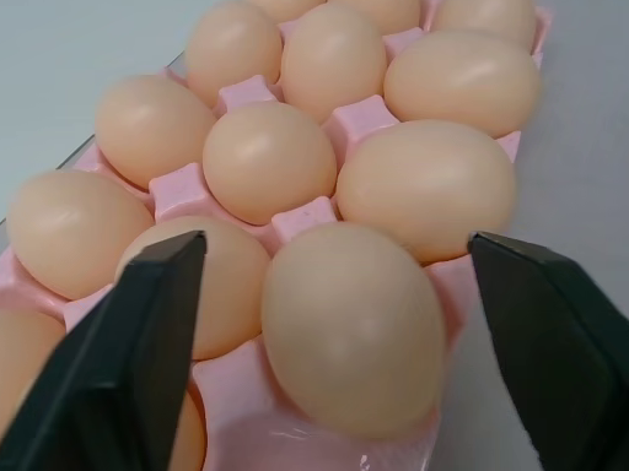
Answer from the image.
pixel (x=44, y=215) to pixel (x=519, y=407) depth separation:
5.1 centimetres.
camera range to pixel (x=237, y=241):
12.9 centimetres.
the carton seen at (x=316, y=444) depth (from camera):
11.9 centimetres.
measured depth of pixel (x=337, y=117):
16.0 centimetres.
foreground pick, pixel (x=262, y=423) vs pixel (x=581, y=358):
Pixel (x=581, y=358).
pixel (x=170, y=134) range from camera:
15.7 centimetres.
